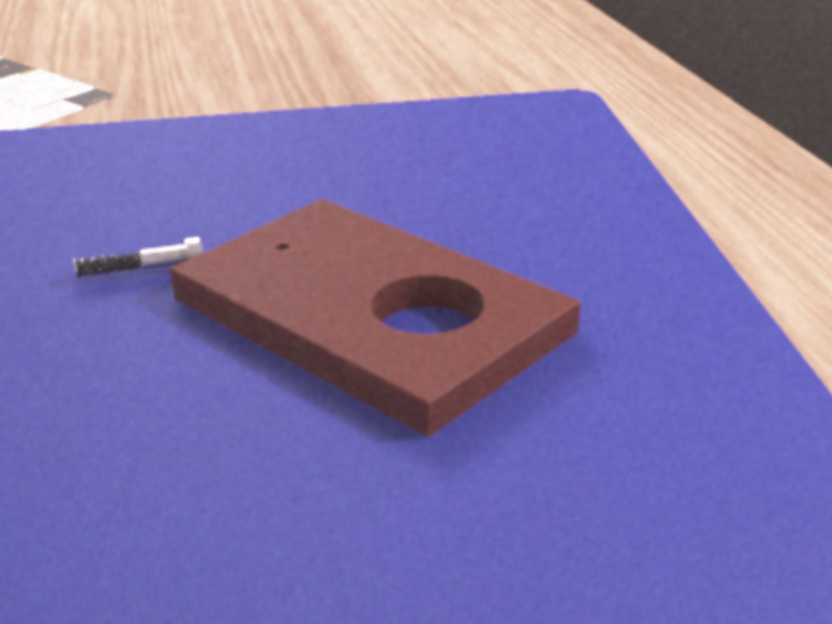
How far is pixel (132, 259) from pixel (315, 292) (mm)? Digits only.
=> 67
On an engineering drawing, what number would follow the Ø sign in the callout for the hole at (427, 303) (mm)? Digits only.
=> 31
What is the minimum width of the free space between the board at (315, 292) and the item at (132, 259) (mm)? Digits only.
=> 6
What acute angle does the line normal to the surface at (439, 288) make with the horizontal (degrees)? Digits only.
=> 0
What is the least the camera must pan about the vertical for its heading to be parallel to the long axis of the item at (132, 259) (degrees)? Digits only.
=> 77
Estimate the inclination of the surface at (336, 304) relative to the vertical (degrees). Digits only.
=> 90
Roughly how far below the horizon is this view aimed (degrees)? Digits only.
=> 31
